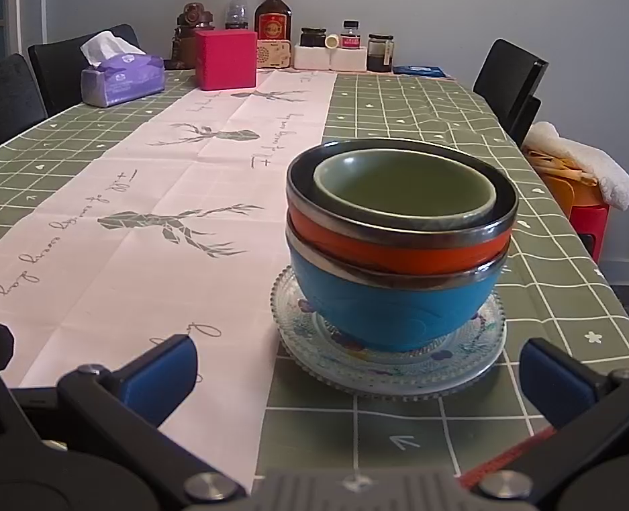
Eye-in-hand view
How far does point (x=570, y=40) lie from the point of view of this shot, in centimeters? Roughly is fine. It's 122 cm away.
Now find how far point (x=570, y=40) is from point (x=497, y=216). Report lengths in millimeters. I'd say 1320 mm.
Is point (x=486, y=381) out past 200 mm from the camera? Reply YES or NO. YES.
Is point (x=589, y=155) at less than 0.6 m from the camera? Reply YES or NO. NO.
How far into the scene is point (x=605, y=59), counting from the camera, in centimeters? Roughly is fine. I'd estimate 123 cm.
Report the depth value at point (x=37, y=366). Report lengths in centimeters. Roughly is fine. Around 29 cm.
